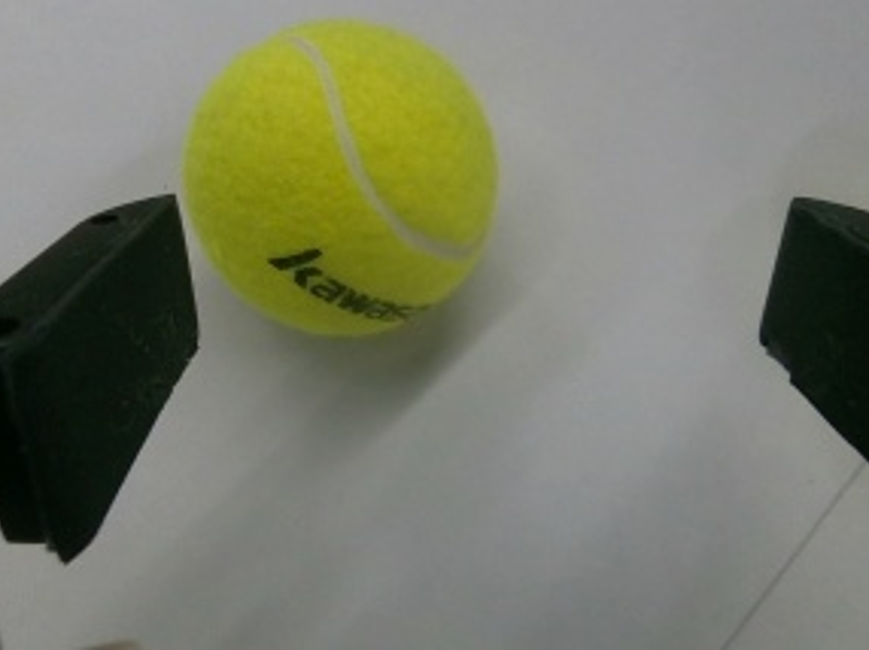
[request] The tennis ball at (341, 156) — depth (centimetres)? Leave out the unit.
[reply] 11.4
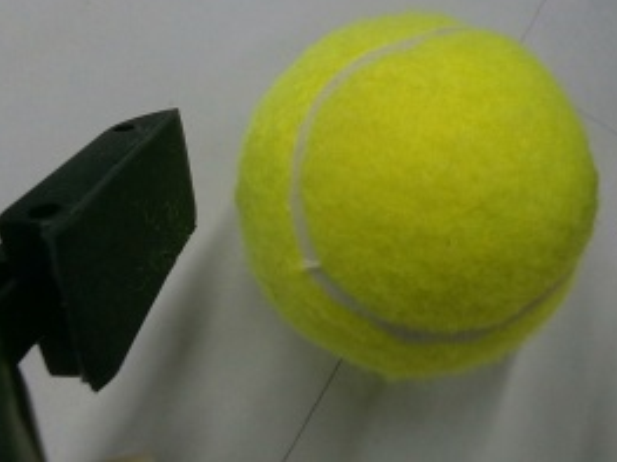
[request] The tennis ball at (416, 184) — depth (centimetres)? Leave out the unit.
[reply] 6.8
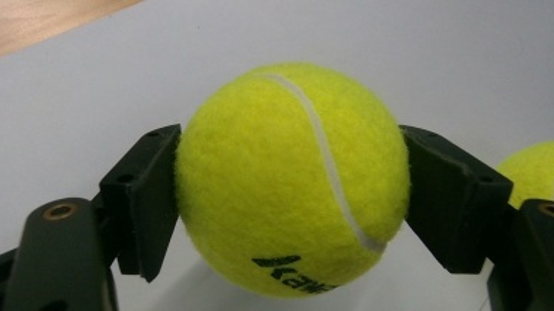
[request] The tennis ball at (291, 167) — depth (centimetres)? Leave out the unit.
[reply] 5.8
